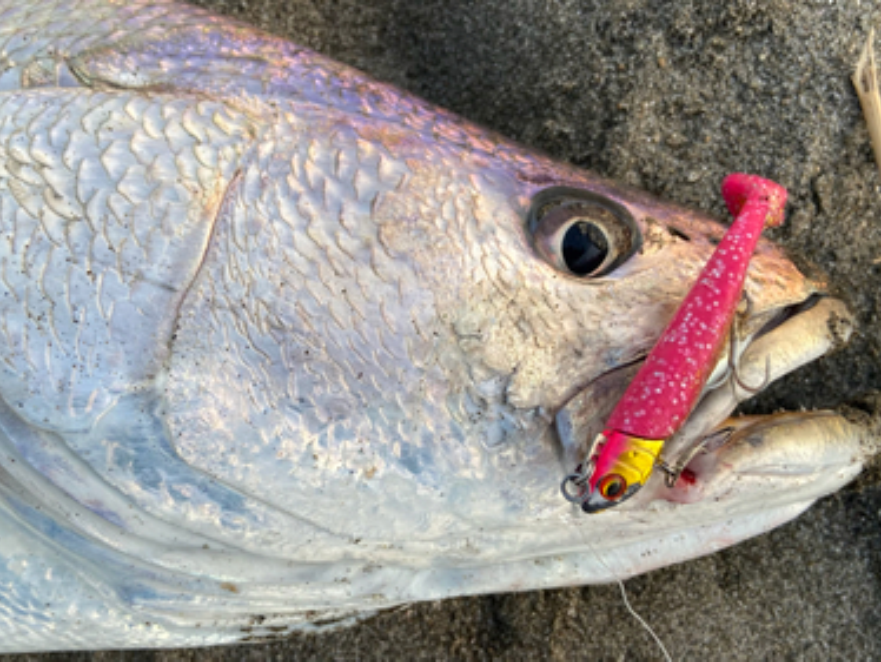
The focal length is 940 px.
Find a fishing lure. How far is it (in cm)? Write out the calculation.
Location: (677, 356)
Endpoints: (590, 512), (773, 182)
Size in the image = sqrt((773 - 590)**2 + (512 - 182)**2) = 377 px
Actual size ~ 9.1 cm
Depth = focal length * actual size / size in the image = 940 * 9.1 / 377 = 22.7 cm
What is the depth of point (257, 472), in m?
0.244
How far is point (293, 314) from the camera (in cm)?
24.2
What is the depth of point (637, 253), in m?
0.251
